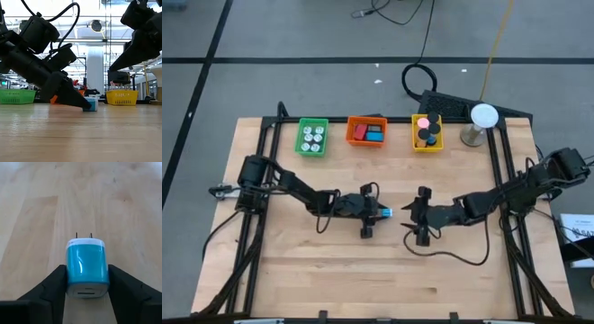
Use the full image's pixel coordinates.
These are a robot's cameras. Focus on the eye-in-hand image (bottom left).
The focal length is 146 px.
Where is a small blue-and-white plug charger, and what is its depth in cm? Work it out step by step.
Position in the image: (87, 263)
Edges: (87, 238), (88, 297)
Apparent size = √((88 - 87)² + (297 - 238)²) = 59 px
Physical size ≈ 4.2 cm
Depth = focal length × physical size / apparent size = 146 × 4.2 / 59 = 10.4 cm
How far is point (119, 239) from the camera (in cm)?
14.1
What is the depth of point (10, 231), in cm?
16.6
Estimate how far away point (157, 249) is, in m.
0.13
